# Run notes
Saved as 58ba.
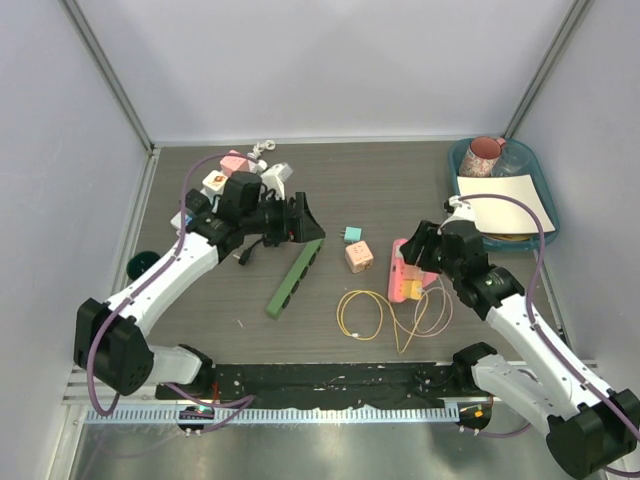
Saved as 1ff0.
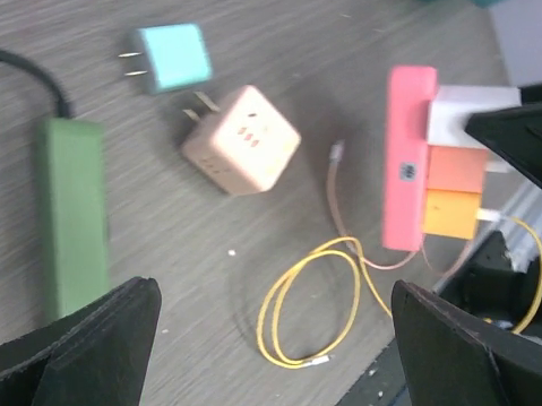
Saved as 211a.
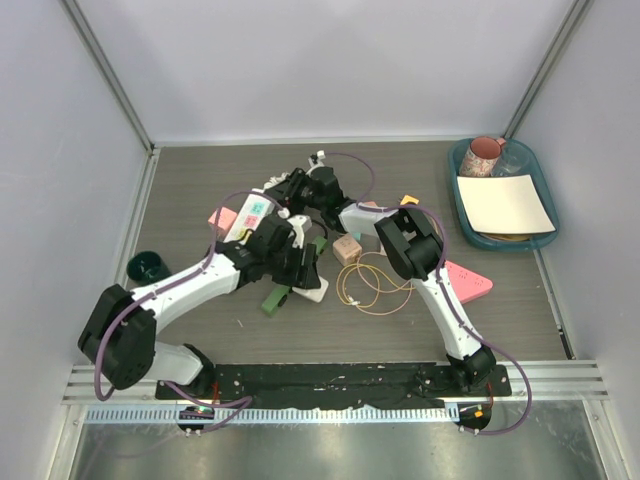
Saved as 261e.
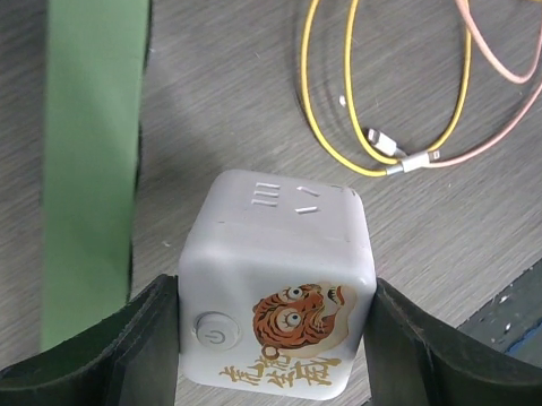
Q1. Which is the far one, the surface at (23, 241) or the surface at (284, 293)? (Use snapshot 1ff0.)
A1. the surface at (284, 293)

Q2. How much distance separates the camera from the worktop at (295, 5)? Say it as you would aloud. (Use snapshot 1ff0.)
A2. forty-one centimetres

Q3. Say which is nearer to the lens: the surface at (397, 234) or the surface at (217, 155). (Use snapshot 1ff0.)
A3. the surface at (217, 155)

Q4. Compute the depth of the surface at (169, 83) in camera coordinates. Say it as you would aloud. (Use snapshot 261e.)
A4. nineteen centimetres

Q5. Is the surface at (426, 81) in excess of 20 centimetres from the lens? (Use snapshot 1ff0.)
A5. yes

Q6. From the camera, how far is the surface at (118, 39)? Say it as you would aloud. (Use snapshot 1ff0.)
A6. thirty-two centimetres

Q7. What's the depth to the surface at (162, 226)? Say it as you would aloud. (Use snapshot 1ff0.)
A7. thirty-three centimetres

